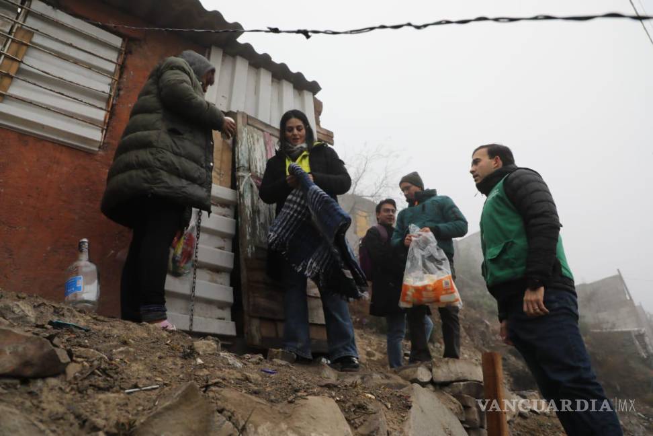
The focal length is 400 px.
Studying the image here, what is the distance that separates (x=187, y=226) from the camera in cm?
276

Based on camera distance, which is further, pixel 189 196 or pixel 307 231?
pixel 307 231

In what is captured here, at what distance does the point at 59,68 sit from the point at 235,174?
5.63ft

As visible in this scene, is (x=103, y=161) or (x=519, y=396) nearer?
(x=103, y=161)

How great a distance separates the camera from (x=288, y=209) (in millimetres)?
2957

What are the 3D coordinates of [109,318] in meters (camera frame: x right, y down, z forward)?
(-1.12, 0.52, 2.07)

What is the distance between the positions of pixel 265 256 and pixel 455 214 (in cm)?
177

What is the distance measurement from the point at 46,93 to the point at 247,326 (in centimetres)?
253

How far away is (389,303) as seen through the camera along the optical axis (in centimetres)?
369

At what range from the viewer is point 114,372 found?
1472 millimetres

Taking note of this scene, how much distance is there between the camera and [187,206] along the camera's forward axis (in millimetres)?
2580

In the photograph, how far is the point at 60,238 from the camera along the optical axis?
299cm

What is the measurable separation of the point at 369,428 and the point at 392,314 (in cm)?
197

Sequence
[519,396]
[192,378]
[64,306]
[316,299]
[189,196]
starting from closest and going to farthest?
1. [192,378]
2. [64,306]
3. [189,196]
4. [316,299]
5. [519,396]

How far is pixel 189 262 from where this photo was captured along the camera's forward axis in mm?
3229

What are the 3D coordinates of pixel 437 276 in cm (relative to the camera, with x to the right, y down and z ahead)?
(88, 46, 317)

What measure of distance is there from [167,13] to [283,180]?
2.39 m

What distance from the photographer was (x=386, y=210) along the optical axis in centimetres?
433

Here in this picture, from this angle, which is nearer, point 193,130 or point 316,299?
point 193,130

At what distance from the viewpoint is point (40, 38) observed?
11.3 ft

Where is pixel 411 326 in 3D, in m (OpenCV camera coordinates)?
(0.71, 0.91, 3.33)

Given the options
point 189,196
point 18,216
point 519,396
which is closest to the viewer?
point 189,196

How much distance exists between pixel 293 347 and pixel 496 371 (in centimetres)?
129
